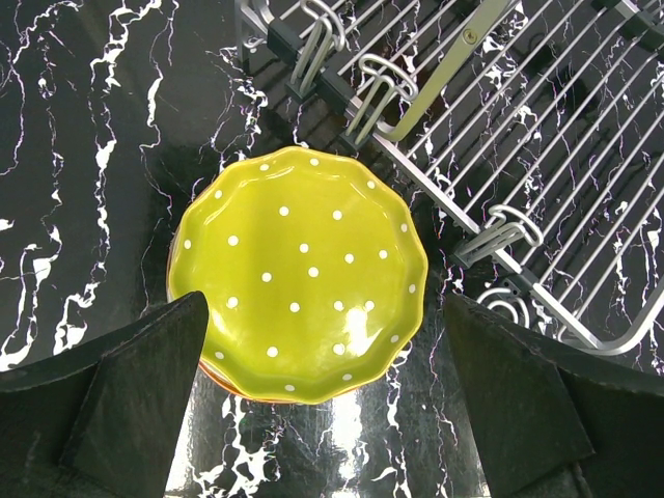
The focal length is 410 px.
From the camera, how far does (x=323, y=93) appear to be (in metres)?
0.325

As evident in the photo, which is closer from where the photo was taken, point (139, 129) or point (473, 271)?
point (139, 129)

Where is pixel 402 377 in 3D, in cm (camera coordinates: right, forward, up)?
(6.3, 37.2, -11.5)

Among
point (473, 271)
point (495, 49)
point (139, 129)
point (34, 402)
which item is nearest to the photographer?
point (34, 402)

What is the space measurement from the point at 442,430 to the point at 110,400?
351 mm

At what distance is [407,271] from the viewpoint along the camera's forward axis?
32.9 cm

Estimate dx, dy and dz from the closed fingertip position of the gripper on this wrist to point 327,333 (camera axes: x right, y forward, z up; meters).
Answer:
(-0.003, 0.167, -0.044)

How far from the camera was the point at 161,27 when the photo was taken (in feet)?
1.250

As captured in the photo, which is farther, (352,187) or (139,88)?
(139,88)

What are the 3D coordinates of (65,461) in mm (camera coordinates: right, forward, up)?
(-46, 68, -36)

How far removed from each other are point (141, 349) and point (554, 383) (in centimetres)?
9.0

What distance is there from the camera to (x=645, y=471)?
60mm

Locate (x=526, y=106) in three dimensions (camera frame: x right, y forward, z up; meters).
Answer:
(0.211, 0.439, 0.160)

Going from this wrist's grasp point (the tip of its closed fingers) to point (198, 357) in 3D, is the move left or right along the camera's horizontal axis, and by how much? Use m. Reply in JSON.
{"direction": "left", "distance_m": 0.045}

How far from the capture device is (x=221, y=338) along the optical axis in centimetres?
30.2

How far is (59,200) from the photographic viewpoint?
34.3cm

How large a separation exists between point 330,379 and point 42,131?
1.068 feet

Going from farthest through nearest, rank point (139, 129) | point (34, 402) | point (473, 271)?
1. point (473, 271)
2. point (139, 129)
3. point (34, 402)

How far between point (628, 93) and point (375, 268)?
0.390 metres

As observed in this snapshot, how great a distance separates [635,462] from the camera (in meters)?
0.061

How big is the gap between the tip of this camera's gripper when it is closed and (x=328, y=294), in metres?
0.172

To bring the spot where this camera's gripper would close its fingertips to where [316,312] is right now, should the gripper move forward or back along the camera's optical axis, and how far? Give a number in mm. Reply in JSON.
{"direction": "forward", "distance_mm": 168}

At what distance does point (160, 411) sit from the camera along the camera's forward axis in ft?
0.346

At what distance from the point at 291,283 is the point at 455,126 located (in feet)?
0.811

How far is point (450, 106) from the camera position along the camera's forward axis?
1.386ft

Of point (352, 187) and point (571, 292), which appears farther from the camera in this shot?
point (571, 292)

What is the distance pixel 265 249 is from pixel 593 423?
271 millimetres
